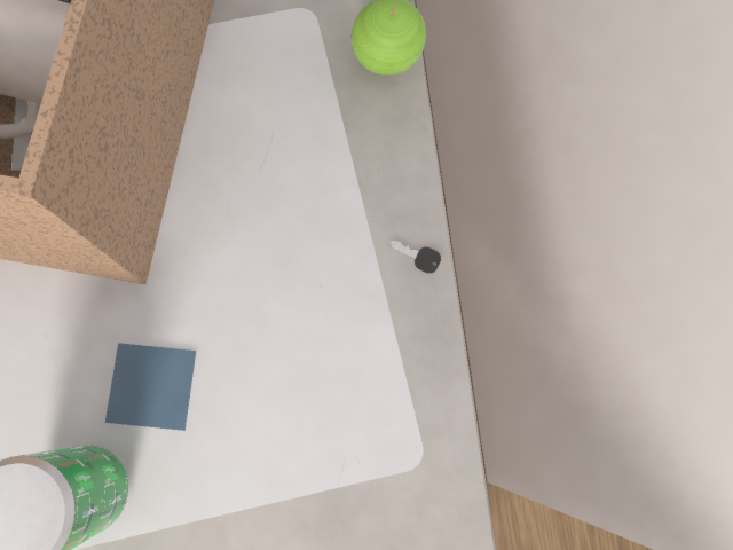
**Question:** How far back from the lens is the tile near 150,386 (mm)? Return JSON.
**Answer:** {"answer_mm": 484}

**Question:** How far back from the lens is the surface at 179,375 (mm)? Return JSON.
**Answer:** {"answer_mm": 488}

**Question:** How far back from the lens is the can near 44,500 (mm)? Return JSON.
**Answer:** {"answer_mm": 351}

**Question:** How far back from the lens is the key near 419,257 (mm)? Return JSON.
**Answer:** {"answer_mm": 526}

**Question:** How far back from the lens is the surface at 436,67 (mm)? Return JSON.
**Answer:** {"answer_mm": 1387}

